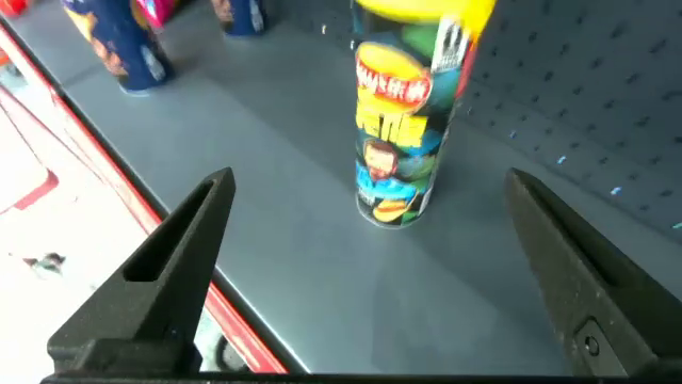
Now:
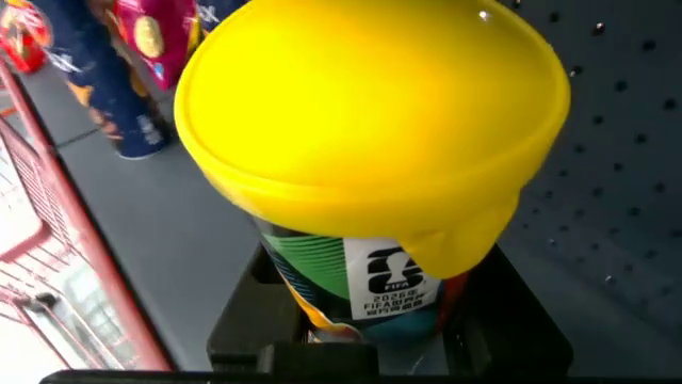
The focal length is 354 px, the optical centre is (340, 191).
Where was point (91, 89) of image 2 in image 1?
[93, 16]
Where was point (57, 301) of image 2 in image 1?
[64, 259]
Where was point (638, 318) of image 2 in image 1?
[614, 203]
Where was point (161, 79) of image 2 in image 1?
[153, 16]
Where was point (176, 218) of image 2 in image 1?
[190, 144]
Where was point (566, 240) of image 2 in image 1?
[554, 140]
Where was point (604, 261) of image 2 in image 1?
[587, 155]
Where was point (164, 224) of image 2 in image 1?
[179, 150]
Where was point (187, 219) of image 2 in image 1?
[200, 145]
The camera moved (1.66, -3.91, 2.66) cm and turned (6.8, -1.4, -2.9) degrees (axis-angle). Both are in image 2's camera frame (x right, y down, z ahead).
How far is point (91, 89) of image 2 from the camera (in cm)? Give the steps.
In image 1: (93, 16)
Lens distortion: small
Corrected for the turn = (93, 16) rotated by (-6.8, 1.4, 2.9) degrees = (125, 57)
Disparity in x = 125 - 91 = 34 px
Pixels from centre = 125 - 340 = -215 px
Depth = (focal length · move right - pixels from centre · move ahead) / disparity = (354 · 1.66 - (-215) · 2.66) / 34 = (587.64 - (-571.9)) / 34 = 1159.54 / 34 = 34.1 cm
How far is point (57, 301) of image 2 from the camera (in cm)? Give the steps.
In image 1: (64, 259)
Lens distortion: small
Corrected for the turn = (64, 259) rotated by (-6.8, 1.4, 2.9) degrees = (66, 288)
Disparity in y = 288 - 301 = -13 px
Pixels from centre = 288 - 191 = 97 px
Depth = (focal length · move down - pixels from centre · move ahead) / disparity = (354 · (-3.91) - 97 · 2.66) / (-13) = (-1384.14 - 258.02) / (-13) = -1642.16 / (-13) = 126.3 cm
